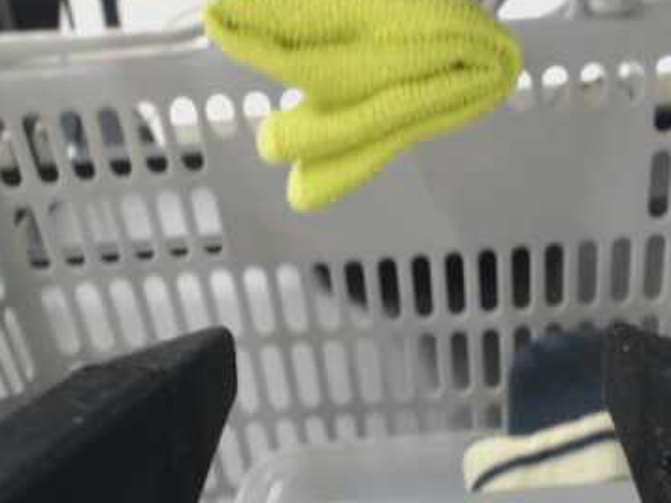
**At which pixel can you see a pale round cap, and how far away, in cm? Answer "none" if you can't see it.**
none

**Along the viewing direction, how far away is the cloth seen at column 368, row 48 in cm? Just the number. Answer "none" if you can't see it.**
33.7

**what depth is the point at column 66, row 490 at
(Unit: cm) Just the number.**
10.1

